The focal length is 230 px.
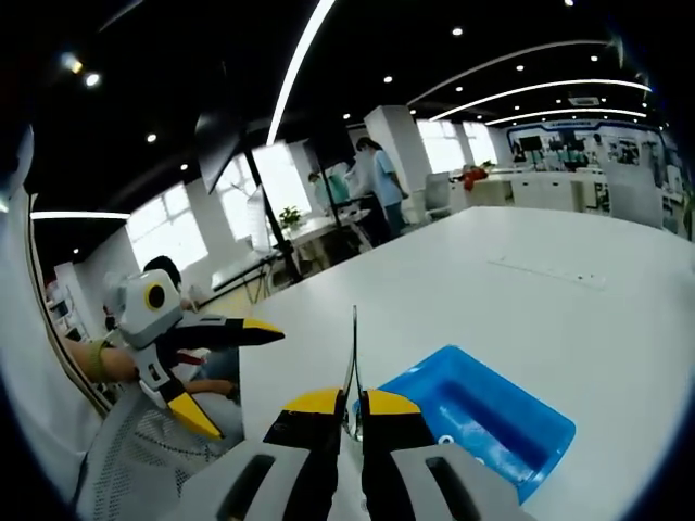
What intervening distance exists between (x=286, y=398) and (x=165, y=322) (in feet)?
0.62

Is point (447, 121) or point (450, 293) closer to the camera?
point (450, 293)

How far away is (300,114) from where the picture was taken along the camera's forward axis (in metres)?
3.11

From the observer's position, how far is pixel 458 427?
17.0cm

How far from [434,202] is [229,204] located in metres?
3.46

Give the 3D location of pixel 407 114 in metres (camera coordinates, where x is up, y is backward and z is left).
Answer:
(2.895, -3.219, -1.019)

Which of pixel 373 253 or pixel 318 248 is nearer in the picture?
pixel 373 253

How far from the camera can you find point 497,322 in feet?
0.93

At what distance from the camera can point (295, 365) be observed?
13.74 inches

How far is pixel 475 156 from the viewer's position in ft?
15.85

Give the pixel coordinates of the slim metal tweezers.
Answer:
(354, 345)

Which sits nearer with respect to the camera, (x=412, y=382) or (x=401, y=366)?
(x=412, y=382)

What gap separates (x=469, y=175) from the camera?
2.46 metres

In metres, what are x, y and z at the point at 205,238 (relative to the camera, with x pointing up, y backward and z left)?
(0.723, -3.553, 2.637)

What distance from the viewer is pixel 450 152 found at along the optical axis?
15.219 ft

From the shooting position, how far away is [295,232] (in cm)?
240.5

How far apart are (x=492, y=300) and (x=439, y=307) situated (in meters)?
0.10

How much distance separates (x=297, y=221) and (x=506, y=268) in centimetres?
290.6
